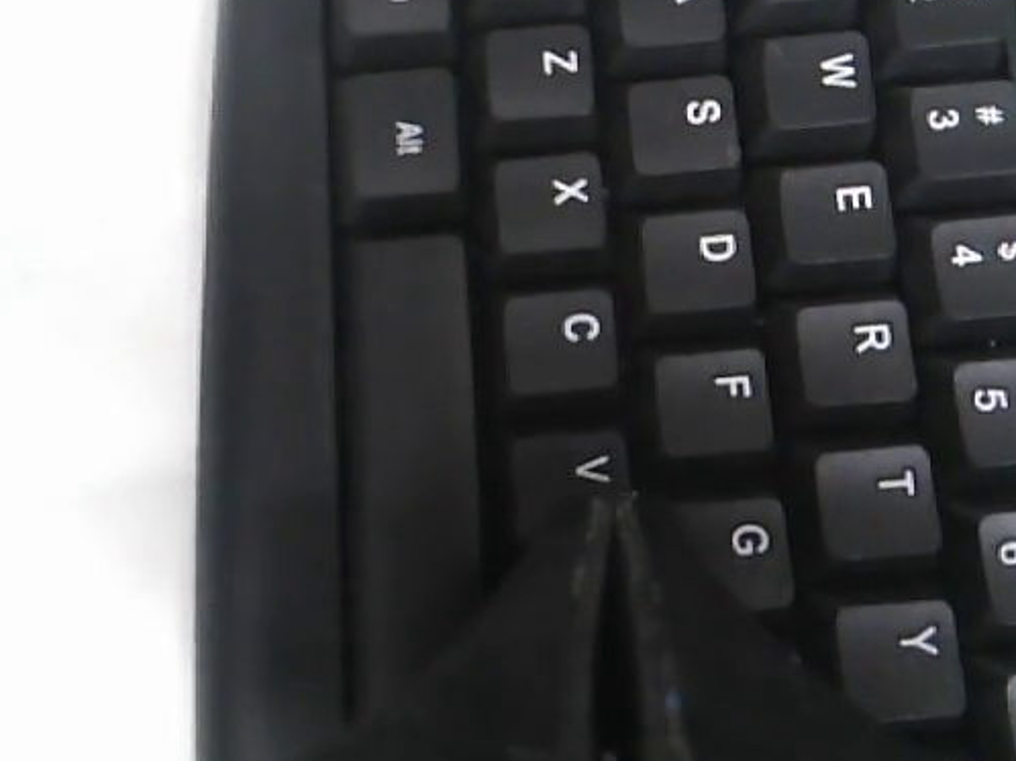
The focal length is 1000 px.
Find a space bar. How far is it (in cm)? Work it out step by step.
Pixel: (407, 360)
Edge pixels: (346, 479), (477, 476)
Span in the image = √((477 - 346)² + (479 - 476)²) = 131 px
Actual span ≈ 1.7 cm
Depth = focal length · actual span / span in the image = 1000 · 1.7 / 131 = 13.0 cm
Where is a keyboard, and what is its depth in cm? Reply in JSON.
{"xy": [815, 219], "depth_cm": 13.3}
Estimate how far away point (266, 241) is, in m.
0.138
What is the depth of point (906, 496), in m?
0.126
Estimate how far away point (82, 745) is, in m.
0.135
